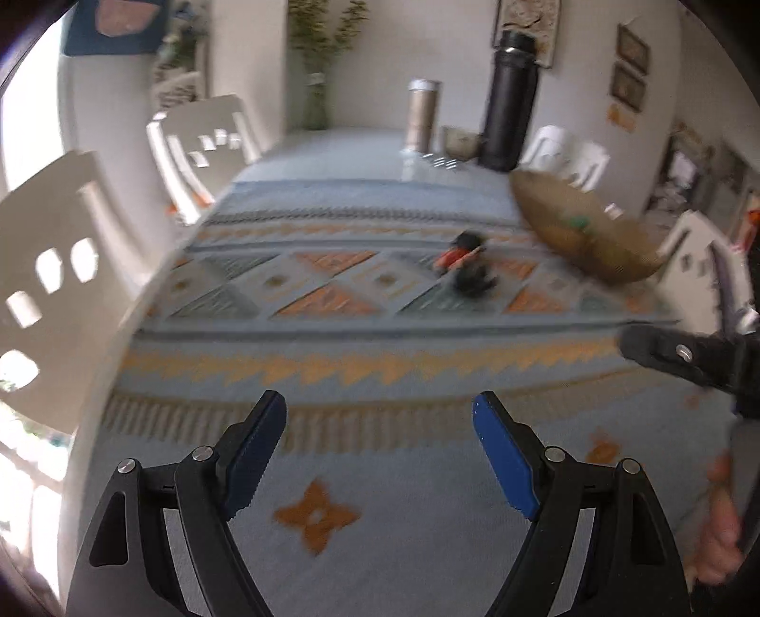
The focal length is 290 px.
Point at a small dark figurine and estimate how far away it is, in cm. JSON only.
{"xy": [473, 279], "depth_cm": 24.6}
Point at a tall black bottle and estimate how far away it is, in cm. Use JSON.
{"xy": [497, 144], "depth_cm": 55.9}
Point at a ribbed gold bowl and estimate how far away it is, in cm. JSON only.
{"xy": [613, 251], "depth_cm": 22.6}
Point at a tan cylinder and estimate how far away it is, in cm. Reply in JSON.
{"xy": [423, 90], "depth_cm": 49.6}
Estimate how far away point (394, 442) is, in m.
0.156
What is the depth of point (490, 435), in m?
0.094
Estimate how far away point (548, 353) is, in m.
0.212
